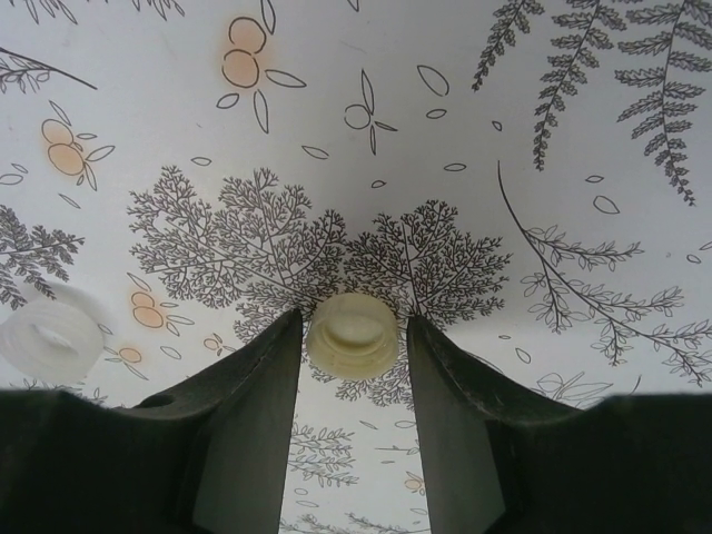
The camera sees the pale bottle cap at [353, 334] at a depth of 6 in.
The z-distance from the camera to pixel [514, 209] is 5 in.
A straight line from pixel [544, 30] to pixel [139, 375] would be 7 in long.
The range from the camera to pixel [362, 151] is 5 in.
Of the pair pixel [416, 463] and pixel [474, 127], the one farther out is pixel [416, 463].
